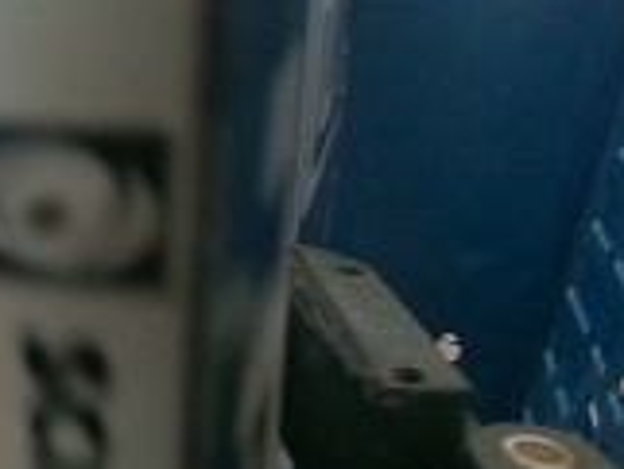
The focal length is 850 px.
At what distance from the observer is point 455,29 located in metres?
0.22

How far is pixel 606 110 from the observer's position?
0.748 feet

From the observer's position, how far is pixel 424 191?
0.790 ft

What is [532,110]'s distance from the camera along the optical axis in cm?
23.0

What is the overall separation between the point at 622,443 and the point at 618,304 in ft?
0.11

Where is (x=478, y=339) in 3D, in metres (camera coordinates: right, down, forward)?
(0.046, 0.030, 0.256)

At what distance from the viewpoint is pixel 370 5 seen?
0.22 m

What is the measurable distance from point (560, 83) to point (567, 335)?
62mm

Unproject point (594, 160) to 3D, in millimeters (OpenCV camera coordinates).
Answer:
(69, -18, 233)

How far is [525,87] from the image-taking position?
0.23m

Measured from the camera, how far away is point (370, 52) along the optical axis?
0.23 m

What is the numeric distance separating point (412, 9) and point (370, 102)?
2.5cm

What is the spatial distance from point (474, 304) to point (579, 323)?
0.131 feet

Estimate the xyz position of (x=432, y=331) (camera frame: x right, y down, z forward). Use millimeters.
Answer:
(33, 28, 257)

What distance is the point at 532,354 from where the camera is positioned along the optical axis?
9.83 inches

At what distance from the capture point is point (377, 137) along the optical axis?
0.23 metres

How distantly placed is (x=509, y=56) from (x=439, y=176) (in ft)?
0.11
